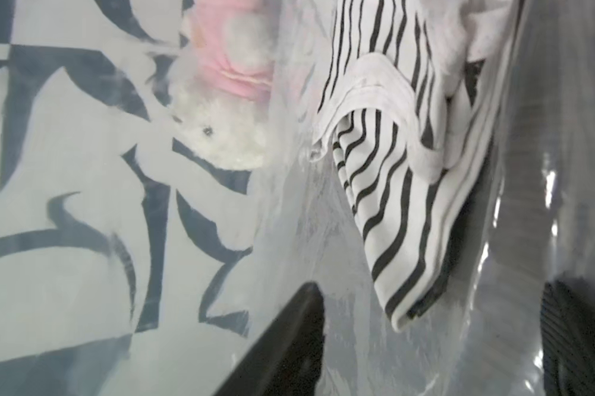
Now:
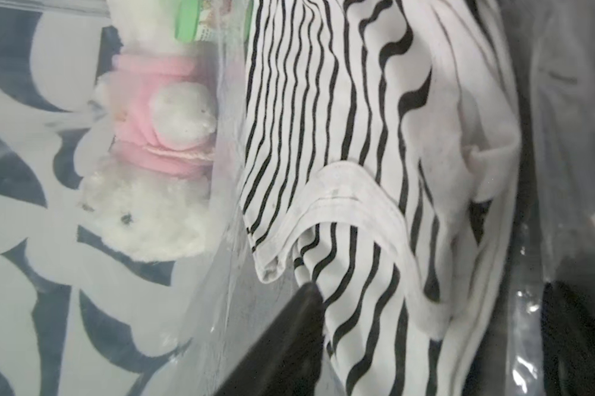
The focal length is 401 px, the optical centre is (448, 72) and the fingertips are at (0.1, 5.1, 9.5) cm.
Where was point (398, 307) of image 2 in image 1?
[405, 168]
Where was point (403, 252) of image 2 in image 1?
[410, 118]
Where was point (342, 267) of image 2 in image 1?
[369, 147]
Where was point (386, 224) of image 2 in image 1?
[400, 100]
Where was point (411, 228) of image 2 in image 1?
[418, 97]
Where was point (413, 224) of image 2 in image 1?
[419, 93]
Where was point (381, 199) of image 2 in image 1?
[397, 80]
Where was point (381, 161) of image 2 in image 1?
[399, 47]
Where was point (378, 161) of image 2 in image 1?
[397, 47]
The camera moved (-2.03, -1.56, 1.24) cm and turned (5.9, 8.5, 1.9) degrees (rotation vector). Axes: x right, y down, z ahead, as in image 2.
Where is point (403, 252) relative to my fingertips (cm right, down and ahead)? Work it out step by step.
In image 1: (410, 118)
Lens distortion: small, but non-square pixels can throw off triangulation
Depth by eye: about 11.7 cm
Right of the camera: about -1.3 cm
Down from the camera: about 4.9 cm
From the fingertips = (right, down, depth) - fingertips = (-1.3, 4.9, 11.7) - (0.1, 5.1, 9.5) = (-1.4, -0.2, 2.2) cm
Between the fingers? no
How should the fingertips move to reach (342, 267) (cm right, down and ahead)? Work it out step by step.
In image 1: (369, 147)
Lens distortion: small, but non-square pixels can throw off triangulation
Depth by eye: about 16.2 cm
Right of the camera: about -4.3 cm
Down from the camera: about 7.4 cm
From the fingertips = (right, down, depth) - fingertips = (-4.3, 7.4, 16.2) - (0.1, 5.1, 9.5) = (-4.4, 2.3, 6.7) cm
Between the fingers? no
